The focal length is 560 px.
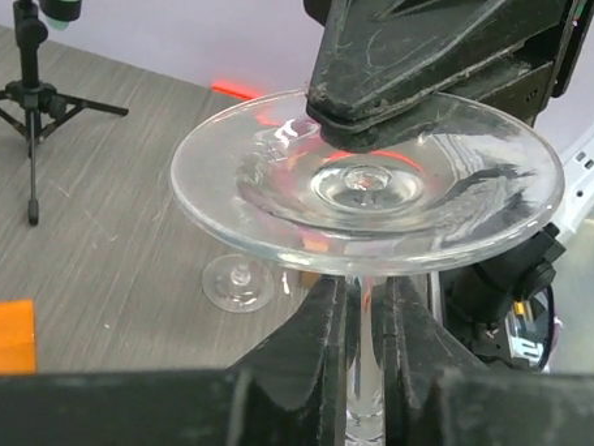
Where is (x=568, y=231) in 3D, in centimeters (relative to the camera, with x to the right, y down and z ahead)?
(24.1, 0.8, 47.1)

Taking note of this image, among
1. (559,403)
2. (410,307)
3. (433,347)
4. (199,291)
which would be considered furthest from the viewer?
(199,291)

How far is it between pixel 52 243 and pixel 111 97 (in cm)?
23.4

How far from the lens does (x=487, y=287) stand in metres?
0.528

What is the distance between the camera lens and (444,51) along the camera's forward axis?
12.1 cm

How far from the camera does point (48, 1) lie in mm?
450

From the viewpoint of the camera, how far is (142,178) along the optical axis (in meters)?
0.621

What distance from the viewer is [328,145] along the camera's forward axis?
0.122 meters

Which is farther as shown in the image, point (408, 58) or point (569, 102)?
point (569, 102)

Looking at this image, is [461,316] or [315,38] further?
[315,38]

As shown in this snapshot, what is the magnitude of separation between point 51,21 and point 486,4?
1.412 ft

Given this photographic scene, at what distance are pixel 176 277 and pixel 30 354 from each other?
13.9cm

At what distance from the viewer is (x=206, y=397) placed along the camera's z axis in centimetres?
3.7

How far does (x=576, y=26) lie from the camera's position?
0.153 metres

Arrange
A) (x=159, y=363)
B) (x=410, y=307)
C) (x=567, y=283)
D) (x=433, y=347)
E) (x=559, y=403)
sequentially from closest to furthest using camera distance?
(x=559, y=403), (x=433, y=347), (x=410, y=307), (x=159, y=363), (x=567, y=283)

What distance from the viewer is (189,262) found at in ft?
1.830

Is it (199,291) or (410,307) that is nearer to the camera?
(410,307)

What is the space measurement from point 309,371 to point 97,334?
1.458 feet

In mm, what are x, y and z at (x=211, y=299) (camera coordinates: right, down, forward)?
(-76, 70, 535)

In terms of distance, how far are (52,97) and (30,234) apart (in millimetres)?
137

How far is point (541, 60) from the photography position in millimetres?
153

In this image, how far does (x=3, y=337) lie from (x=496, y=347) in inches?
17.09

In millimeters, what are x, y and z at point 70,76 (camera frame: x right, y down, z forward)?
(-268, -177, 710)
